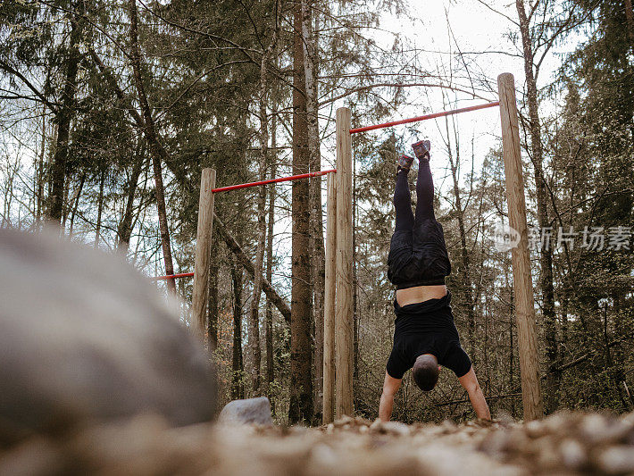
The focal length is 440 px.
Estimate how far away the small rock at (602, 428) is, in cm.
79.9
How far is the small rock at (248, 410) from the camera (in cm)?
149.7
